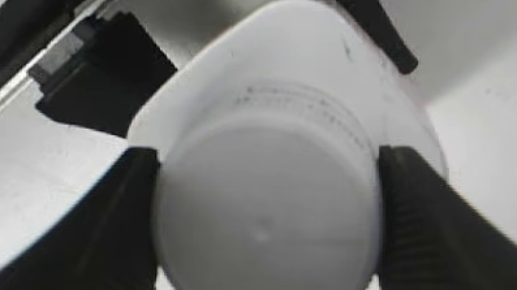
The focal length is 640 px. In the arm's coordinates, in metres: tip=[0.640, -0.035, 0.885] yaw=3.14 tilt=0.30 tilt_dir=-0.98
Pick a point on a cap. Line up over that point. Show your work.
Cap: at (267, 221)
Where the gripper would land: (270, 194)
Gap right in the picture ≈ 0.003 m
Gap up in the picture ≈ 0.006 m (measured parallel to the ground, though from here the point appears below the landing spot)
Picture right, in the arm's axes = (cos(yaw), sin(yaw)) = (cos(3.14), sin(3.14)) = (-1.000, 0.002)
Picture up, in the arm's axes = (-sin(yaw), cos(yaw)) = (-0.002, -1.000)
Move = gap right * picture right + gap up * picture up = 0.003 * (-1.000, 0.002) + 0.006 * (-0.002, -1.000) = (-0.003, -0.006) m
New position = tip + move = (0.640, -0.035) + (-0.003, -0.006) = (0.637, -0.041) m
Distance to move = sqrt((-0.003)^2 + (-0.006)^2) = 0.007 m
Already lined up (within 0.02 m)? 0.007 < 0.02, so yes
